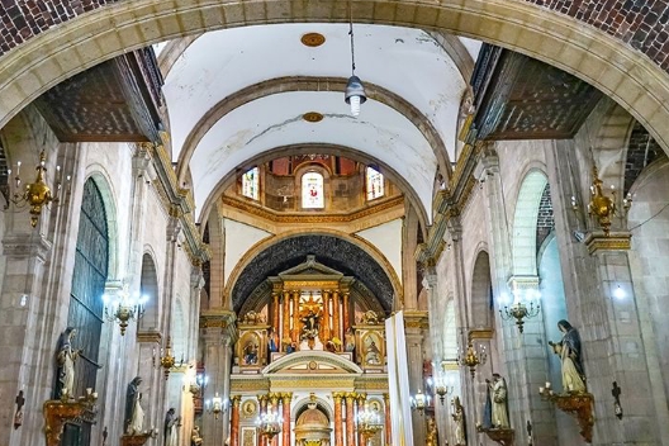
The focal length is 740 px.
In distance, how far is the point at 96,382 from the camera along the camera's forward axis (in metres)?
13.0

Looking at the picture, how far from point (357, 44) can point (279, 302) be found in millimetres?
19652

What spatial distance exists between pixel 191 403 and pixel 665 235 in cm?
1411

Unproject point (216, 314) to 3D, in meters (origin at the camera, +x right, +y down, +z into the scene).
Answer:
(-4.37, 3.38, 27.47)

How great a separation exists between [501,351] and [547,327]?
3.27 ft

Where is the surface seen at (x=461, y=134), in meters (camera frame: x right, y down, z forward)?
(2.72, -1.89, 15.88)

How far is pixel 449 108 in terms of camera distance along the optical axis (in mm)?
17709

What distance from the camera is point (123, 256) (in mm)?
14196

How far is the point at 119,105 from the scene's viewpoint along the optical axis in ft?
33.5

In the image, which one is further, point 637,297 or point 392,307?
point 392,307

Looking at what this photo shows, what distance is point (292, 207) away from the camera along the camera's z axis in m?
31.4

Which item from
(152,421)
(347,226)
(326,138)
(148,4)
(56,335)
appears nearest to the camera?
(148,4)

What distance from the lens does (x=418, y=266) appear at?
1126 inches

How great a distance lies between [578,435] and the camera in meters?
13.0

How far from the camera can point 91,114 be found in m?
10.4

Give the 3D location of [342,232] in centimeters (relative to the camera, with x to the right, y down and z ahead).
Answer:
(33, 38, 3038)

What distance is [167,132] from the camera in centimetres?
1782

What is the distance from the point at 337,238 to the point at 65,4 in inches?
934

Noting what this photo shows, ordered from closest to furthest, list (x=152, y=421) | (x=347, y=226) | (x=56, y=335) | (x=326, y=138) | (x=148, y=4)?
(x=148, y=4) → (x=56, y=335) → (x=152, y=421) → (x=326, y=138) → (x=347, y=226)

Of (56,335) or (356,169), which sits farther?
(356,169)

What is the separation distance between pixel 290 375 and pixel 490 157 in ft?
66.2

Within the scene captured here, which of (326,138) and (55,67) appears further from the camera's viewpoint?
(326,138)

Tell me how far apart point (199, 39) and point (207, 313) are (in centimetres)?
1407
